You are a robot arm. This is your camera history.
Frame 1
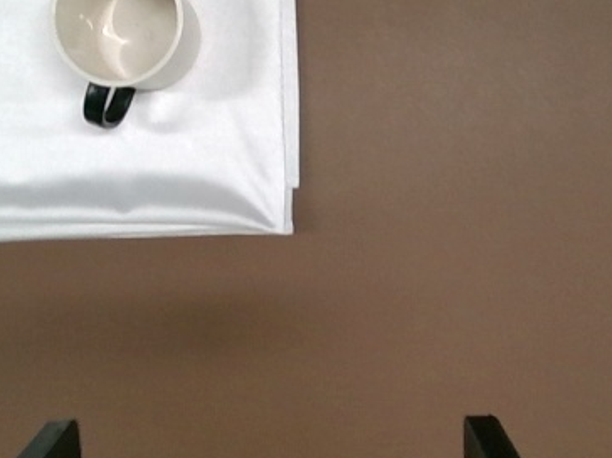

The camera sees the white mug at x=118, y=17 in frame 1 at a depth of 52.6cm.
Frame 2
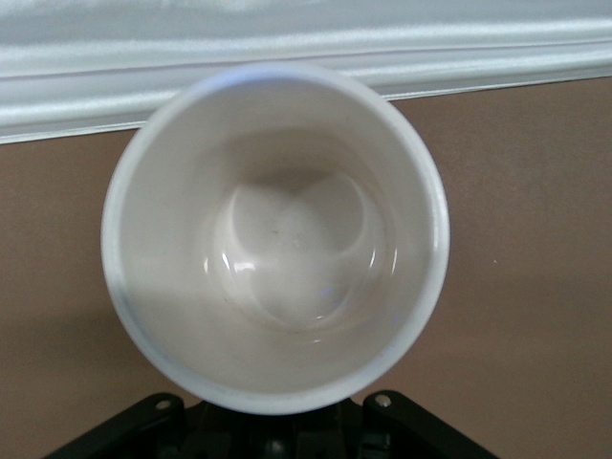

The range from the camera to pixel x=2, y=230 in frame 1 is 54.5cm.
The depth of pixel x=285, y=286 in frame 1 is 55.2cm.
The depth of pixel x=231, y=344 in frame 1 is 56.0cm.
